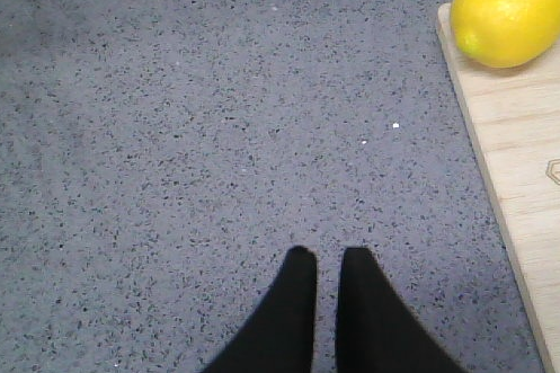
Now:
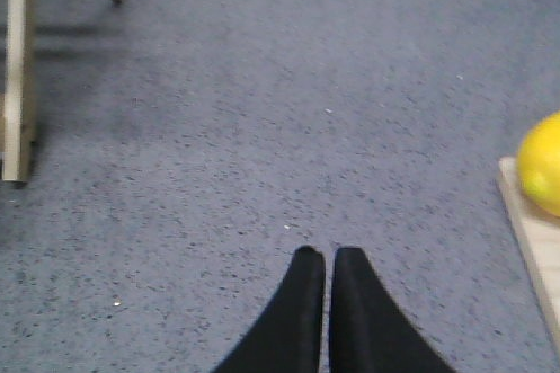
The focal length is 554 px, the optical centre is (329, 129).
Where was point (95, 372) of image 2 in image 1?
[58, 301]
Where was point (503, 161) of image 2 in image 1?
[441, 8]
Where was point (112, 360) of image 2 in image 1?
[72, 287]
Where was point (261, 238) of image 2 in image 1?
[198, 138]
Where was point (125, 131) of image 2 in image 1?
[35, 39]
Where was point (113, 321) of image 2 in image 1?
[65, 250]
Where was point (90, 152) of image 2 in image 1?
[3, 71]
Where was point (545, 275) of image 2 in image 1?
[482, 132]
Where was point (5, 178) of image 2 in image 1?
out of view
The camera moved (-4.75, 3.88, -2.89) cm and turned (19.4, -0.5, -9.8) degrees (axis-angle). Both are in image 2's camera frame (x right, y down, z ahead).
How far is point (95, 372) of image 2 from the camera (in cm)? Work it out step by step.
Same point in image 1: (58, 301)
Lens distortion: small
Corrected for the turn = (58, 301) rotated by (-19.4, 0.5, 9.8) degrees = (-29, 476)
Parallax in x = -29 - 95 = -124 px
Pixels from centre = -29 - 329 = -358 px
Depth = (focal length · move right - pixels from centre · move ahead) / parallax = (554 · (-4.75) - (-358) · (-2.89)) / (-124) = (-2631.5 - 1034.62) / (-124) = -3666.12 / (-124) = 29.6 cm
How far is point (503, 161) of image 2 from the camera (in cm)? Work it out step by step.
Same point in image 1: (441, 8)
Lens distortion: small
Corrected for the turn = (441, 8) rotated by (-19.4, 0.5, 9.8) degrees = (448, 218)
Parallax in y = 218 - 161 = 57 px
Pixels from centre = 218 - 129 = 89 px
Depth = (focal length · move down - pixels from centre · move ahead) / parallax = (554 · 3.88 - 89 · (-2.89)) / 57 = (2149.52 - (-257.21)) / 57 = 2406.73 / 57 = 42.2 cm
